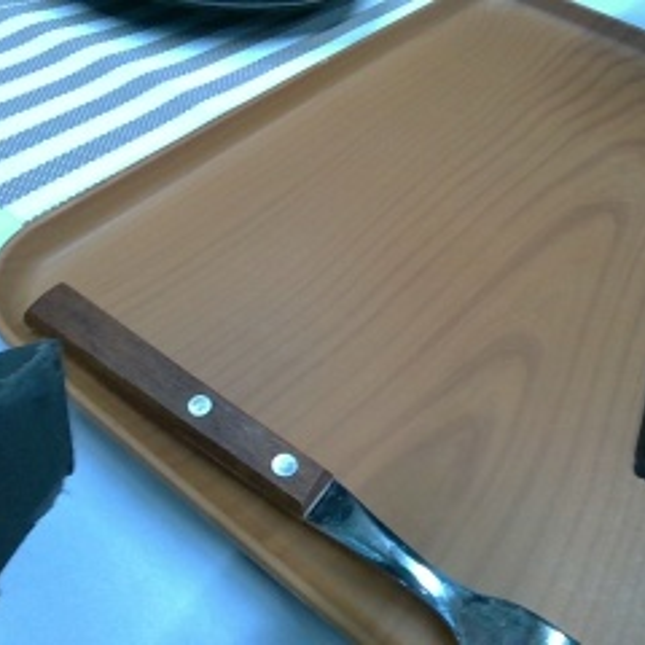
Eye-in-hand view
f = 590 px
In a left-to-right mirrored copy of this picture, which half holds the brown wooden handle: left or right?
right
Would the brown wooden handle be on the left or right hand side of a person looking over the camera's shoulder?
left
